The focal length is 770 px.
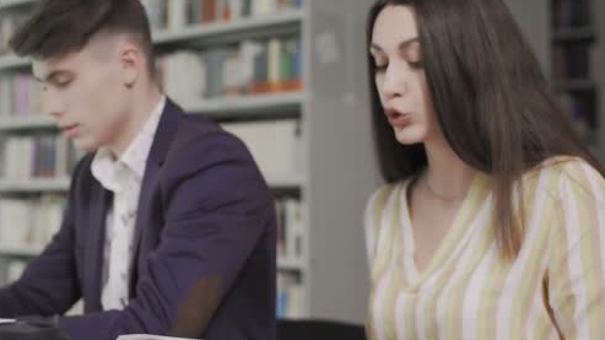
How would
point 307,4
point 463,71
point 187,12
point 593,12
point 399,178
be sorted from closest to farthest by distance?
point 463,71
point 399,178
point 307,4
point 187,12
point 593,12

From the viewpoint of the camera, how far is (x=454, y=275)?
1.10 m

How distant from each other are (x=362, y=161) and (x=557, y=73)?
289cm

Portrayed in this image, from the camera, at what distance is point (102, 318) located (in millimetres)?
1122

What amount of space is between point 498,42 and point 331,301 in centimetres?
196

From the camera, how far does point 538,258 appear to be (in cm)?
104

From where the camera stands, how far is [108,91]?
4.90ft

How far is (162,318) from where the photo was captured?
1164mm

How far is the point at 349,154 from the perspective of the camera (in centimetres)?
294

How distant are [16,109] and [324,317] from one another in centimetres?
233

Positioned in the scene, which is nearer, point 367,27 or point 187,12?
point 367,27

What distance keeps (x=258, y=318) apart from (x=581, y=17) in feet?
15.0

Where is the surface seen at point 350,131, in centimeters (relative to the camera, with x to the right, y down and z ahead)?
(18, -14, 293)

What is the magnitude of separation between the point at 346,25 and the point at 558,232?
1988 mm

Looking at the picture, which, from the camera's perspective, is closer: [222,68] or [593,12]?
[222,68]

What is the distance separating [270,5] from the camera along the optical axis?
3.06 m

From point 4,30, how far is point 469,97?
3852mm

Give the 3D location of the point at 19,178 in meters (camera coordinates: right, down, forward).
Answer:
(-1.56, 0.05, 4.19)

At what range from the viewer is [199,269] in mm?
1221

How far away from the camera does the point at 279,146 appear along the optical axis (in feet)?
9.81

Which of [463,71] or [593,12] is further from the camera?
[593,12]

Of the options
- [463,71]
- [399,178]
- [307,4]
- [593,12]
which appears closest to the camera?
[463,71]

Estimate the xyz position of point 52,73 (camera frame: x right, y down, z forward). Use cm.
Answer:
(-48, -19, 146)
